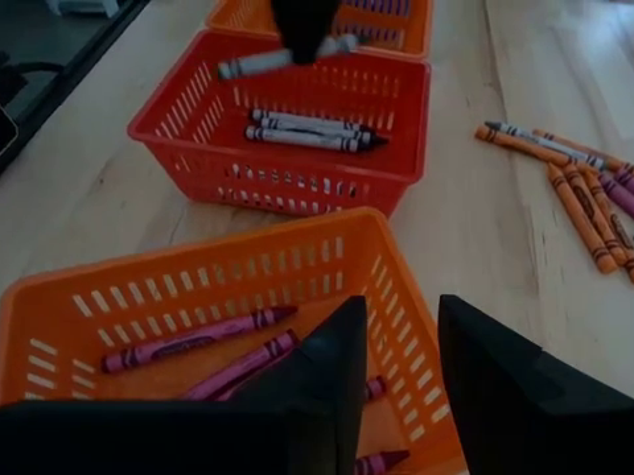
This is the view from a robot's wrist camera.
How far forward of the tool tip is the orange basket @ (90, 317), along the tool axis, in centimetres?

6.4 cm

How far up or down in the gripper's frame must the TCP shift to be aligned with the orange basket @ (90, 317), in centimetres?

4.0 cm down

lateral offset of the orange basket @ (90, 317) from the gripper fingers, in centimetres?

12.6 cm to the left

